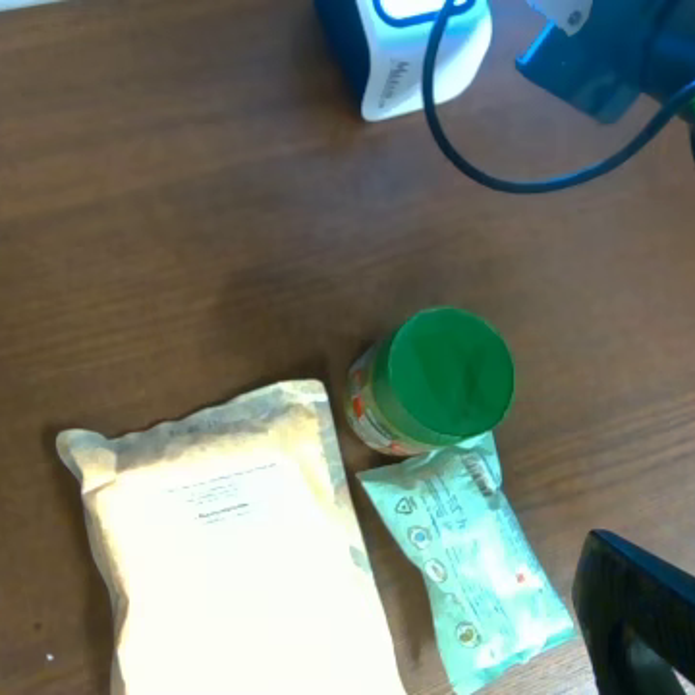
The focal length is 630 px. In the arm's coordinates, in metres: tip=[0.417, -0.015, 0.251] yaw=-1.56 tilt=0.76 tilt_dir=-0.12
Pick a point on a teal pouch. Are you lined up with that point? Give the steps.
Teal pouch: at (502, 618)
Going straight down, the gripper lands at: (205, 547)
Gap right in the image ~ 0.154 m
Gap up in the image ~ -0.034 m
Image right, in the arm's axes = (cos(yaw), sin(yaw)) = (cos(-1.56), sin(-1.56)) = (0.011, -1.000)
Image up, in the arm's axes = (-sin(yaw), cos(yaw)) = (1.000, 0.011)
Move = gap right * image right + gap up * image up = 0.154 * (0.011, -1.000) + (-0.034) * (1.000, 0.011) = (-0.032, -0.154) m
New position = tip + move = (0.417, -0.015) + (-0.032, -0.154) = (0.385, -0.169) m
Distance to move = sqrt((-0.032)**2 + (-0.154)**2) = 0.157 m
Lined up (within 0.02 m)? 0.157 >= 0.02, so no
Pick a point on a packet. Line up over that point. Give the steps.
Packet: at (222, 524)
Going straight down, the gripper lands at: (205, 547)
Gap right in the image ~ 0.008 m
Gap up in the image ~ 0.012 m
Image right, in the arm's axes = (cos(yaw), sin(yaw)) = (cos(-1.56), sin(-1.56)) = (0.011, -1.000)
Image up, in the arm's axes = (-sin(yaw), cos(yaw)) = (1.000, 0.011)
Move = gap right * image right + gap up * image up = 0.008 * (0.011, -1.000) + 0.012 * (1.000, 0.011) = (0.012, -0.008) m
New position = tip + move = (0.417, -0.015) + (0.012, -0.008) = (0.429, -0.023) m
Distance to move = sqrt(0.012**2 + (-0.008)**2) = 0.014 m
Lined up before the move (within 0.02 m)? 0.014 < 0.02, so yes
